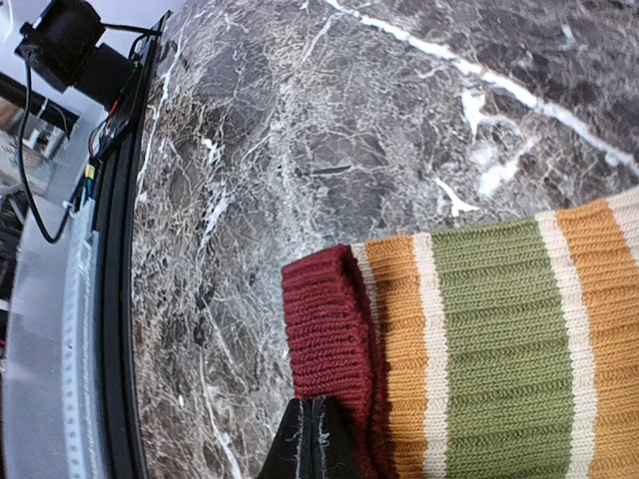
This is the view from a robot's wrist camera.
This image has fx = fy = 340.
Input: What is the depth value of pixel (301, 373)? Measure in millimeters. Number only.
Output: 95
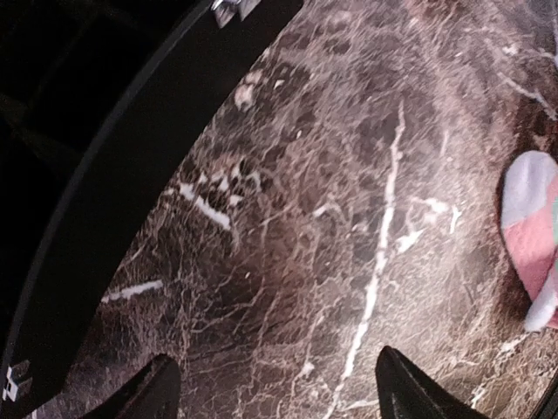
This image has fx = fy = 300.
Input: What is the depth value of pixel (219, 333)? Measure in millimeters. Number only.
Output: 166
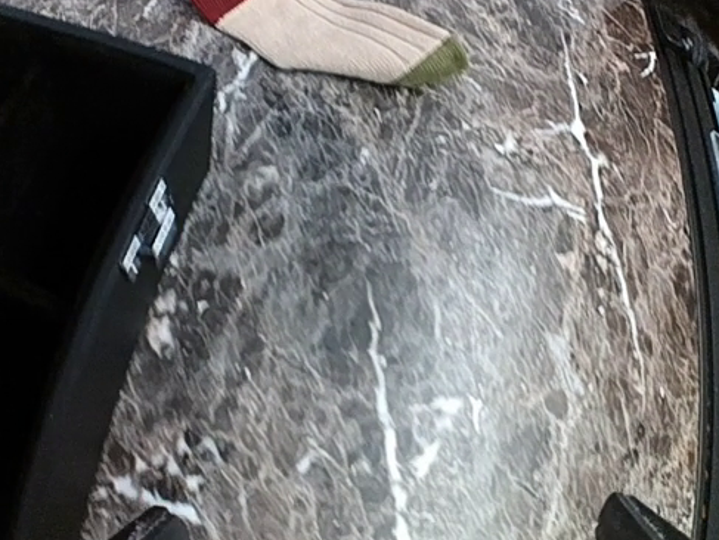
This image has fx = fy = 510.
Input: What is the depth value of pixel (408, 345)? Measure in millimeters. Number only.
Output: 237
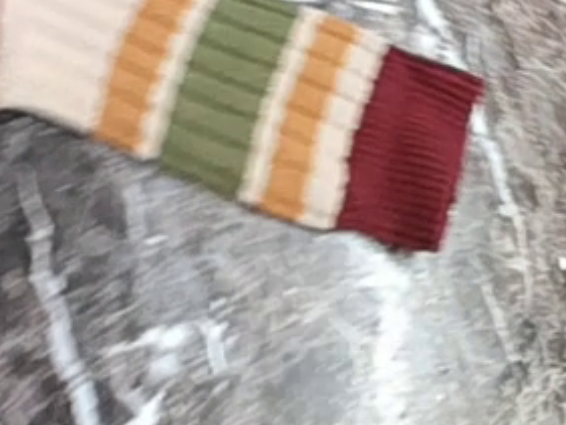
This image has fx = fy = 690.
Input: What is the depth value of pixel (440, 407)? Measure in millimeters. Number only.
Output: 232
